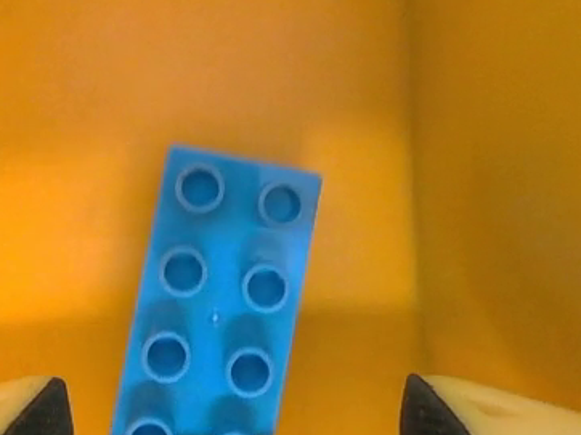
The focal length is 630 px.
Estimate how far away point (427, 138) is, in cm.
14.6
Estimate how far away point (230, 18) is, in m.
0.150
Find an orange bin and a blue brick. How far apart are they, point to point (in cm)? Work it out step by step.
Orange bin: at (482, 249), depth: about 12.5 cm
Blue brick: at (231, 230), depth: about 12.3 cm
Offset across the image: about 5.0 cm
Depth offset = 12.5 - 12.3 = 0.2 cm
Distance = sqrt(offset across the image^2 + depth offset^2) = sqrt(5.0^2 + 0.2^2) = 5.0 cm
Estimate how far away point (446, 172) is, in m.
0.138
